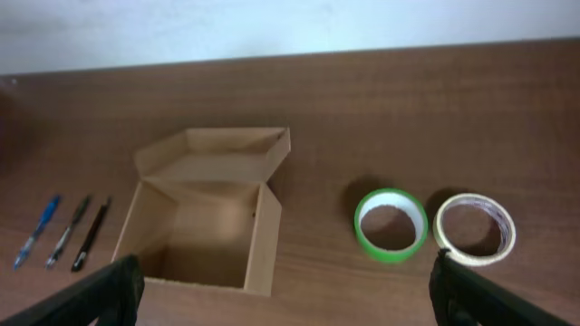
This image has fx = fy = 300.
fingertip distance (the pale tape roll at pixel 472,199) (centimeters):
39
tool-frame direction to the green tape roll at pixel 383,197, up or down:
down
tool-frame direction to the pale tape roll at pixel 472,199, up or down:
down
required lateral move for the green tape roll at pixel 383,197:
right
